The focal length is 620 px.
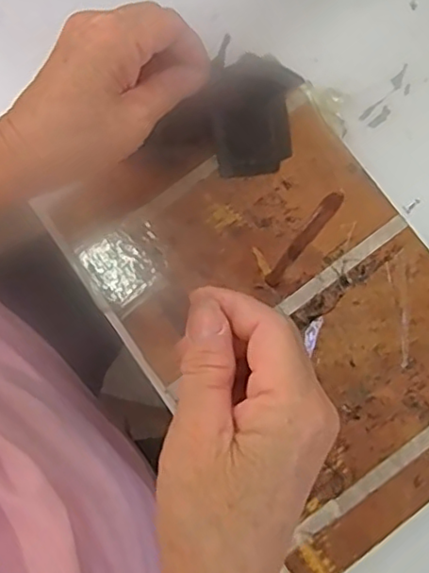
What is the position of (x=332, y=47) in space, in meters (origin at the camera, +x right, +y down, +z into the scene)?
(0.081, -0.164, 0.400)

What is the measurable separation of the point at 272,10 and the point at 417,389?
26.5 centimetres

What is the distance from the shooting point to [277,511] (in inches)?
8.75

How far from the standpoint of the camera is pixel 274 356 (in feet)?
0.78

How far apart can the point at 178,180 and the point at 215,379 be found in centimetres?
17.7

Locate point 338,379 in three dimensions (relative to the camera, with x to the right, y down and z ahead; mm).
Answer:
(74, 52, 377)

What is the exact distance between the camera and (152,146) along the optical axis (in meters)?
0.38

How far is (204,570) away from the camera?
0.729 ft

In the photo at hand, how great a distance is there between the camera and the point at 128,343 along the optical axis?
1.268 feet

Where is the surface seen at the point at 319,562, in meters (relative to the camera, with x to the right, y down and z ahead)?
(0.059, 0.152, 0.375)

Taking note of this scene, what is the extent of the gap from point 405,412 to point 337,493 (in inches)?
2.39

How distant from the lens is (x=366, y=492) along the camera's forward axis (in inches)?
14.78

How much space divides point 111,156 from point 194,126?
106 millimetres

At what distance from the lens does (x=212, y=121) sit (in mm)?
376

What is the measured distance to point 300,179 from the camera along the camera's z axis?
383mm

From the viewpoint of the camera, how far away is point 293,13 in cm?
40.4

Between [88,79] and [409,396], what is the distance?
0.26 metres

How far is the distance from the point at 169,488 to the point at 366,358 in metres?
0.18
